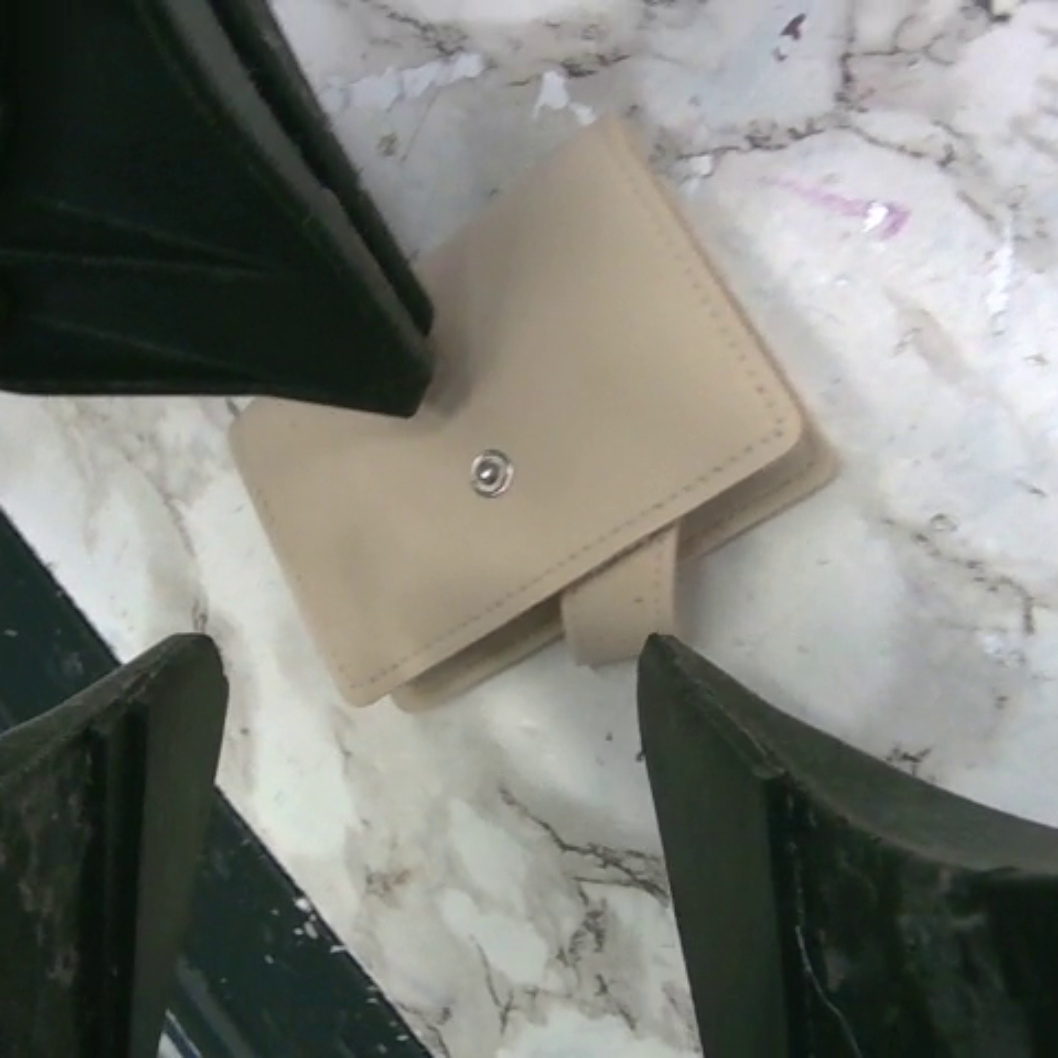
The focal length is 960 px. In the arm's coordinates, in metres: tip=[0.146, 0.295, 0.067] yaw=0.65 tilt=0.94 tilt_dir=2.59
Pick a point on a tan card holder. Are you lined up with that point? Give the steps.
Tan card holder: at (483, 527)
Spot straight below the gripper: (513, 632)
Offset right in the picture ≈ -0.005 m
Offset up in the picture ≈ 0.019 m
Picture right, in the arm's axes = (cos(yaw), sin(yaw)) = (cos(0.65), sin(0.65)) = (0.796, 0.605)
Picture up, in the arm's axes = (-sin(yaw), cos(yaw)) = (-0.605, 0.796)
Move = offset right * picture right + offset up * picture up = -0.005 * (0.796, 0.605) + 0.019 * (-0.605, 0.796) = (-0.015, 0.012) m
New position = tip + move = (0.146, 0.295) + (-0.015, 0.012) = (0.131, 0.307) m
Distance to move = sqrt((-0.015)^2 + 0.012^2) = 0.019 m
Lined up (within 0.02 m)? 0.019 < 0.02, so yes
